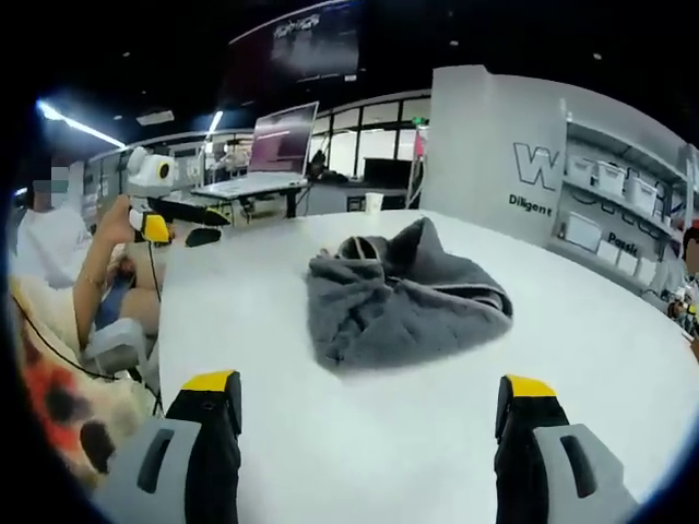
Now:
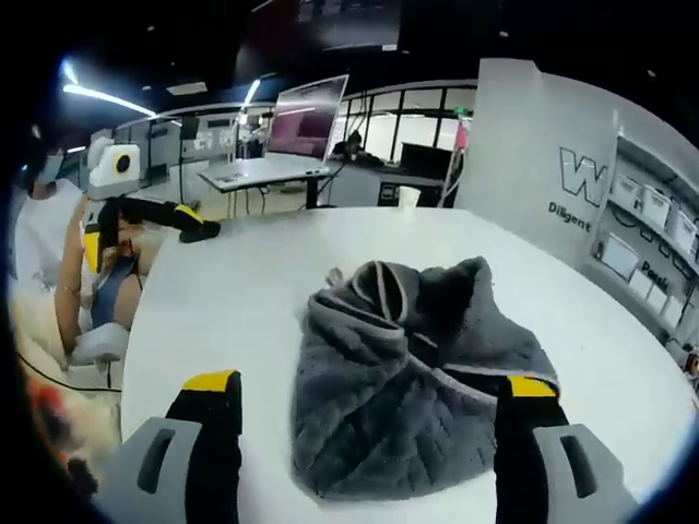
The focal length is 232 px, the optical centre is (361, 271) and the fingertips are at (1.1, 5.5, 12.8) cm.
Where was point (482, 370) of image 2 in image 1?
[438, 286]
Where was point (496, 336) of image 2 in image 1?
[444, 264]
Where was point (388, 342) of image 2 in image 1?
[369, 267]
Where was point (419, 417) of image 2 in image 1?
[400, 309]
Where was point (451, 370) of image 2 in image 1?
[415, 281]
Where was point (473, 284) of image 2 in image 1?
[422, 230]
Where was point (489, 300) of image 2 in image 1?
[437, 243]
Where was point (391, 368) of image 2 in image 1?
[374, 282]
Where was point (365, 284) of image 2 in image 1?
[348, 253]
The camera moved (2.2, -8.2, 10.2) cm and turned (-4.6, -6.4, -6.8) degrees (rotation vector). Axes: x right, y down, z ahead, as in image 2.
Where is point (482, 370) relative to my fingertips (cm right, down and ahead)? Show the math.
In image 1: (438, 286)
Lens distortion: too large to triangulate
Depth ≈ 17.9 cm
Right of the camera ≈ 11.1 cm
Down from the camera ≈ 9.1 cm
Offset = (right, down, depth) - fingertips = (11.1, 9.1, 17.9) - (1.1, 5.5, 12.8) = (10.0, 3.6, 5.1) cm
Between the fingers? no
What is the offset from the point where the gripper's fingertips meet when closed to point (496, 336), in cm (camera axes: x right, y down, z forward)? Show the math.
In image 1: (444, 264)
Lens distortion: too large to triangulate
Depth ≈ 18.5 cm
Right of the camera ≈ 12.6 cm
Down from the camera ≈ 6.1 cm
Offset = (right, down, depth) - fingertips = (12.6, 6.1, 18.5) - (1.1, 5.5, 12.8) = (11.5, 0.6, 5.7) cm
Between the fingers? no
